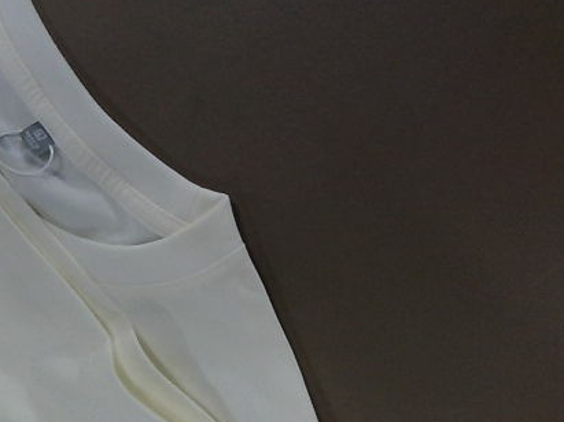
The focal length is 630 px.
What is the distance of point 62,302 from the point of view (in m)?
0.304

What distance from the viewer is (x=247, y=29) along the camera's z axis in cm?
27.2

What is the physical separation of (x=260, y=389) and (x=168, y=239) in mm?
80

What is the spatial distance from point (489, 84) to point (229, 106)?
10.8 centimetres

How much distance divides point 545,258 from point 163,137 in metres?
0.169

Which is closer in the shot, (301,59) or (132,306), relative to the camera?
(301,59)

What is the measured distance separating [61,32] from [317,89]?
0.124m

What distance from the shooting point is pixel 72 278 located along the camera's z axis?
0.991ft

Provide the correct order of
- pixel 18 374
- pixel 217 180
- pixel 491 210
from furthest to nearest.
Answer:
pixel 18 374, pixel 217 180, pixel 491 210

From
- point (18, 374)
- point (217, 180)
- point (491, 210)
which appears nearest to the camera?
point (491, 210)

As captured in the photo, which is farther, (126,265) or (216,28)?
(126,265)

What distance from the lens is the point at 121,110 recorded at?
288 mm

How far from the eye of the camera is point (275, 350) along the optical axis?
0.934ft

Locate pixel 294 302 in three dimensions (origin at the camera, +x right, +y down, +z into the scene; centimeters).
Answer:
(0.5, 4.0, 28.2)

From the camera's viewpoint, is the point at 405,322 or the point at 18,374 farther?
the point at 18,374

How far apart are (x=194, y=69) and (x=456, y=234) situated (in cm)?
13.3

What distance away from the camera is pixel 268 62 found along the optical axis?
27.1 cm

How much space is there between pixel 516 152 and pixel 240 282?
5.03 inches

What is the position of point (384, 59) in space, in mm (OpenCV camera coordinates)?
(42, -63, 262)

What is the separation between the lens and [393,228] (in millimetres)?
269

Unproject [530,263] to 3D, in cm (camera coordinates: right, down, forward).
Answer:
(10.0, 2.1, 26.0)

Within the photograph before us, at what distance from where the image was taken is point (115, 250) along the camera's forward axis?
29.5cm

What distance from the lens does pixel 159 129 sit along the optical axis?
0.285 metres
